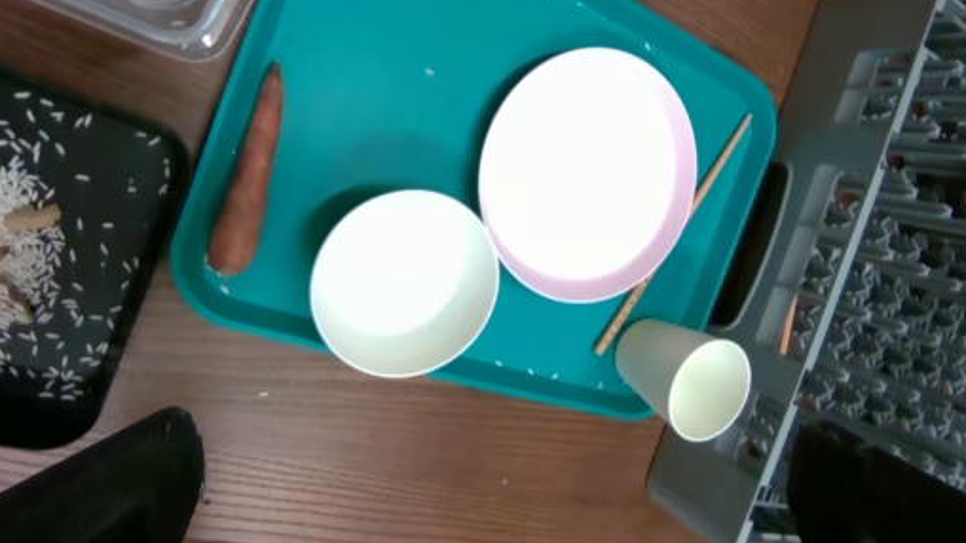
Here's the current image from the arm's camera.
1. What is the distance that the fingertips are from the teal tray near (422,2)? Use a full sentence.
Measured from the fingertips, the teal tray is 14.0 inches away.
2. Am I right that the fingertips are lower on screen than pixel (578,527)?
No.
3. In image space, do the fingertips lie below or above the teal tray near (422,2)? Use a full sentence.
In the picture, the fingertips are below the teal tray near (422,2).
